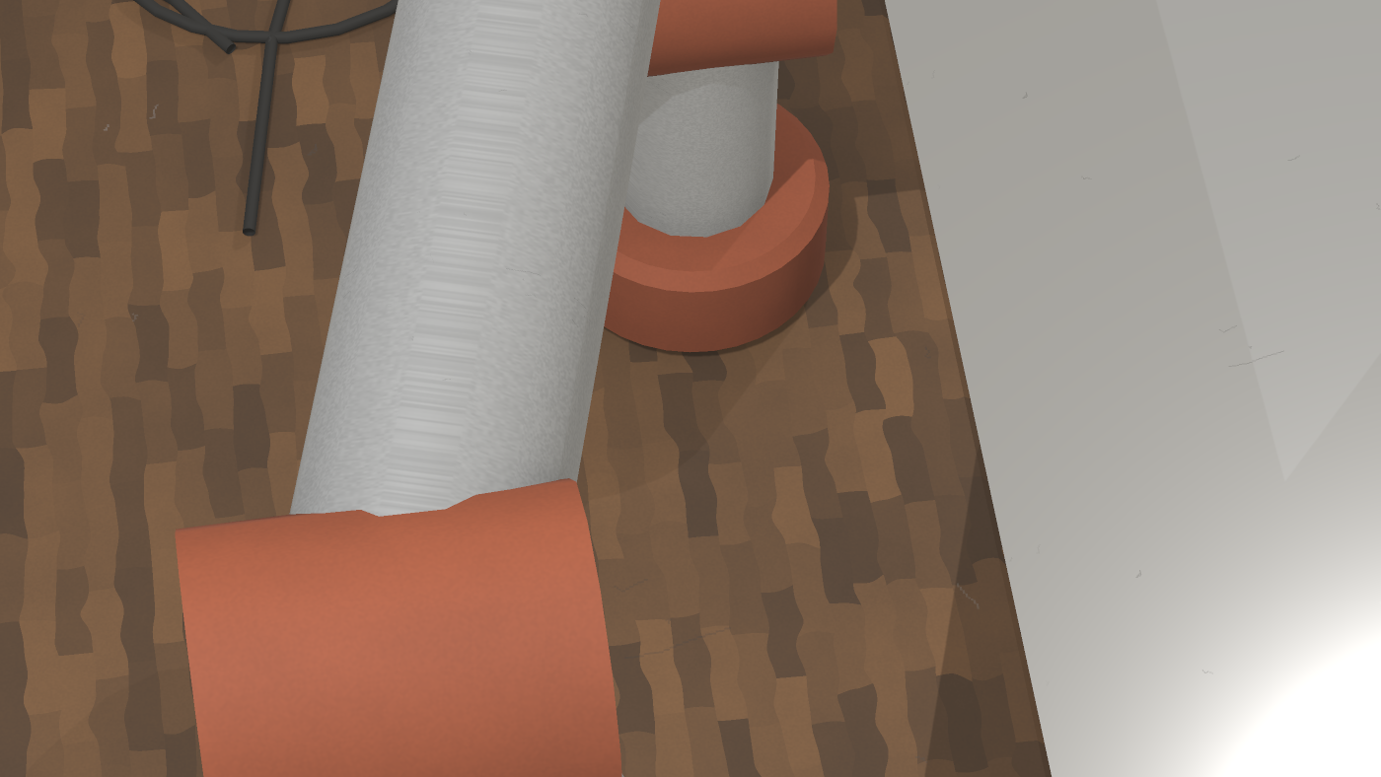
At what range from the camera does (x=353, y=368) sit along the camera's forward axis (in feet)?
2.158

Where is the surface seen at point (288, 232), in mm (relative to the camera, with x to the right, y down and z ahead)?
(-114, -44, 1171)

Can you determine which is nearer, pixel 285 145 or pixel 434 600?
pixel 434 600

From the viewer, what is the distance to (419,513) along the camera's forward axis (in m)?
0.639

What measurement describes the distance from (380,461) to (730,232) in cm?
49.0

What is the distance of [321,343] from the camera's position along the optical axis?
114.8cm

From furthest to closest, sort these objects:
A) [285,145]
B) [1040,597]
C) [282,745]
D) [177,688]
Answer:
[1040,597] > [285,145] > [177,688] > [282,745]

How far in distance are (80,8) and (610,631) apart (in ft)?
0.885

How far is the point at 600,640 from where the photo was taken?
62.5 centimetres

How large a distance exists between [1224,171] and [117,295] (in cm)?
122.2

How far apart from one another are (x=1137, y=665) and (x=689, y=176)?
103.0cm

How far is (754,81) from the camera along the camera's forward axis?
108.5 centimetres

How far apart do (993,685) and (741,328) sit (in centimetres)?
12.7

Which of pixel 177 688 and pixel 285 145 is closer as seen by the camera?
pixel 177 688

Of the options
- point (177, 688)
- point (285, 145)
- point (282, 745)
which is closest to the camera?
point (282, 745)

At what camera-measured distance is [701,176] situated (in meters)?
1.107

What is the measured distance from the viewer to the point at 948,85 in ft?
7.615

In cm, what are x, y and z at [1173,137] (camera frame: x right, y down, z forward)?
(26.9, -14.0, 230.0)

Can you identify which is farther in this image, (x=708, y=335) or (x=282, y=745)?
(x=708, y=335)

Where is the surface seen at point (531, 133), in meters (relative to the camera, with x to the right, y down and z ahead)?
(-0.026, -0.042, 0.676)

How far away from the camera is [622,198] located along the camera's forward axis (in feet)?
2.271

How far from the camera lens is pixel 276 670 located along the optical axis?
62.0cm

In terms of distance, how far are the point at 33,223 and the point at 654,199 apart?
0.605ft
